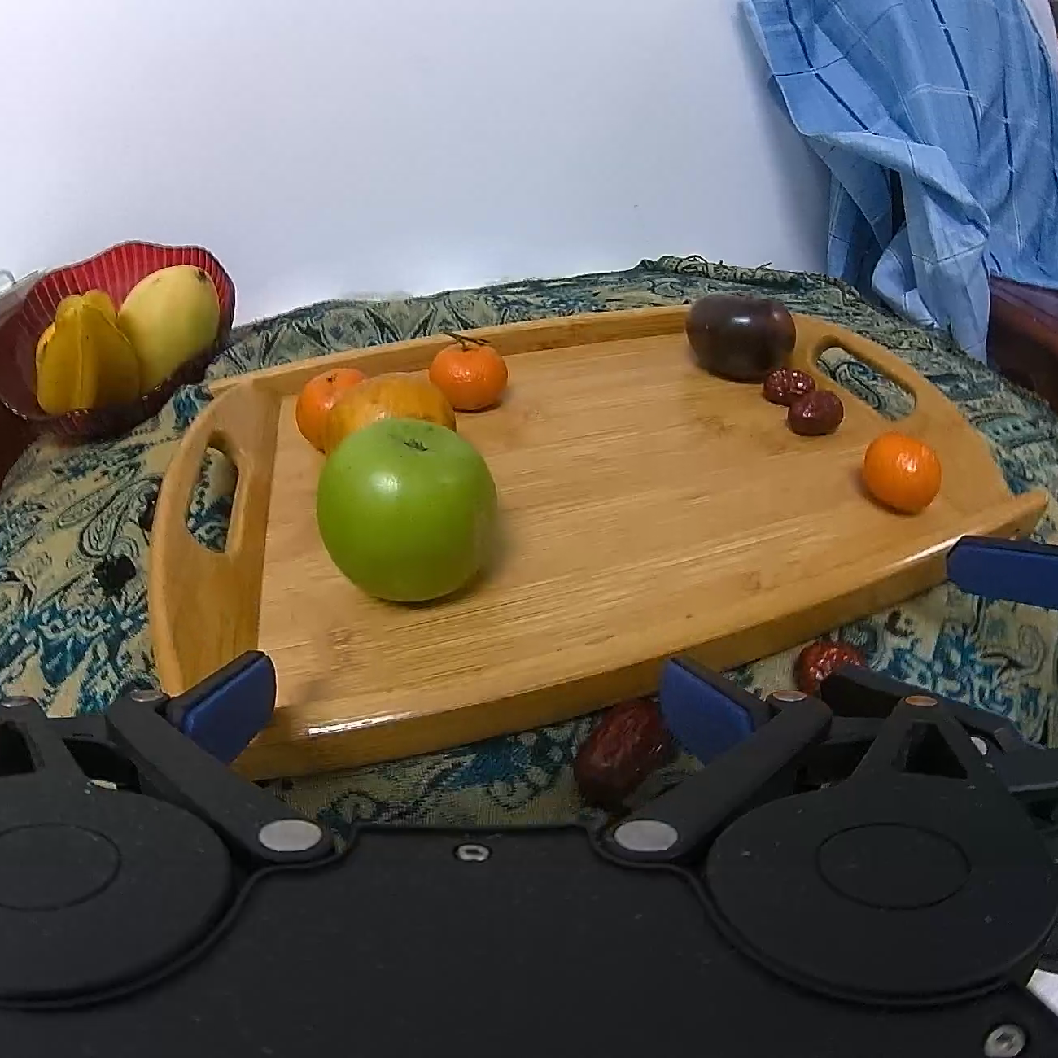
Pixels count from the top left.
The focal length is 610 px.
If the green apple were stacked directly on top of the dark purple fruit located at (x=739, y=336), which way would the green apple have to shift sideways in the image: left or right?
right

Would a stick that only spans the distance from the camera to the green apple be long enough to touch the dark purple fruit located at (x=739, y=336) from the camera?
no

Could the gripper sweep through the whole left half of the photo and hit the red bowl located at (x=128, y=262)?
yes

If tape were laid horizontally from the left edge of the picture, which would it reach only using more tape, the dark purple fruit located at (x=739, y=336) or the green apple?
the dark purple fruit

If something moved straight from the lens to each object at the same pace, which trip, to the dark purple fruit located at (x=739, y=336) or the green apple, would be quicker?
the green apple

